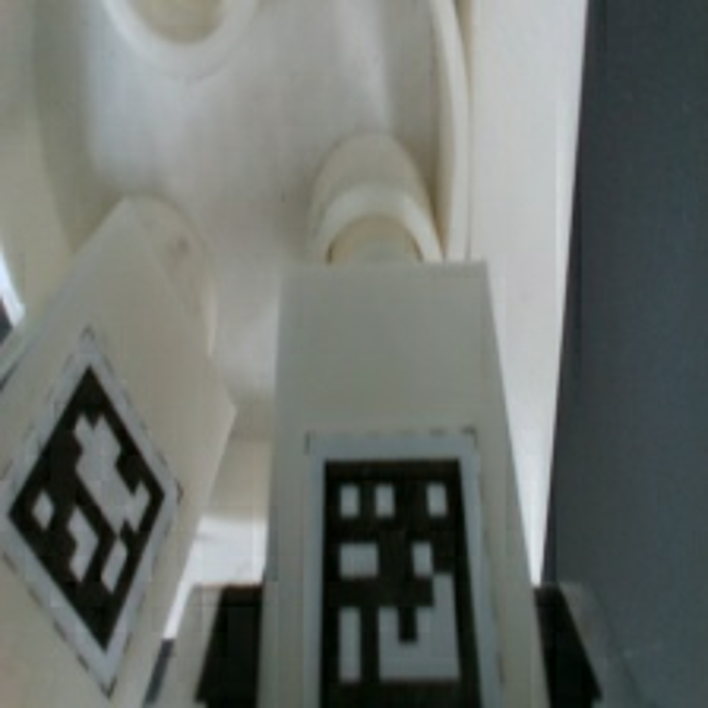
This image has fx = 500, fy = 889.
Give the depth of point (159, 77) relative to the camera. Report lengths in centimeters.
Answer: The camera is 11.8 cm from point (159, 77).
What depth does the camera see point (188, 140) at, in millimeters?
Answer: Point (188, 140) sits about 123 mm away.
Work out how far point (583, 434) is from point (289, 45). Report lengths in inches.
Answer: Looks like 4.3 in.
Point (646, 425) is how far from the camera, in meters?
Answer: 0.154 m, roughly.
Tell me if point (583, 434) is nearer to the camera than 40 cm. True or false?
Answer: True
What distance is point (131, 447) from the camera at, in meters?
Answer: 0.096 m.
